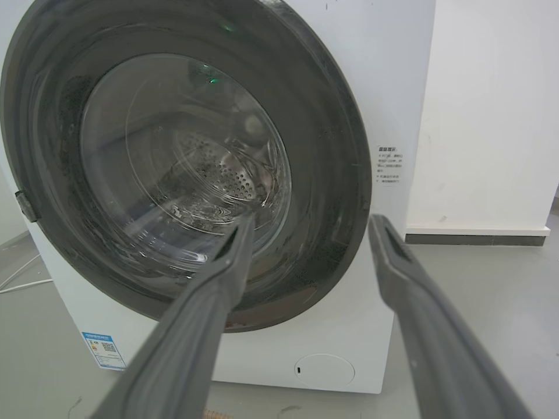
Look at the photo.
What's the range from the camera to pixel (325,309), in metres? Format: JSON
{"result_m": 0.480}

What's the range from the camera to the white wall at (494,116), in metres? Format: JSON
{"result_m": 0.791}

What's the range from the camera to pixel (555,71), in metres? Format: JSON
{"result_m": 0.705}

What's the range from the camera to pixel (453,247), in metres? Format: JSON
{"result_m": 1.013}

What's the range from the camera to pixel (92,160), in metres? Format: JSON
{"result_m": 0.447}

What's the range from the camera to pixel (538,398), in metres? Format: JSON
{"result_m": 0.515}

